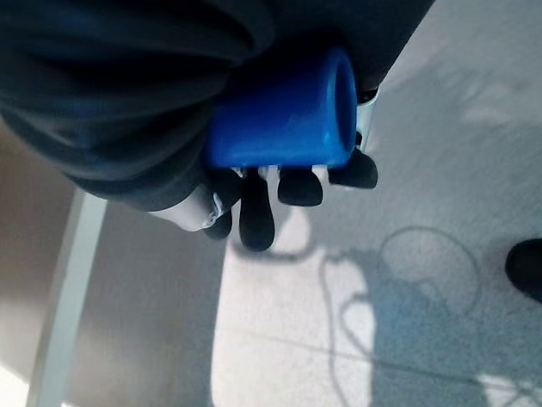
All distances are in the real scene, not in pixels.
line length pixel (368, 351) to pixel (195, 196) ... 0.371 metres.
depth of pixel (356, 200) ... 0.422 metres.
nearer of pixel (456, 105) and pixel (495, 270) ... Pixel (495, 270).
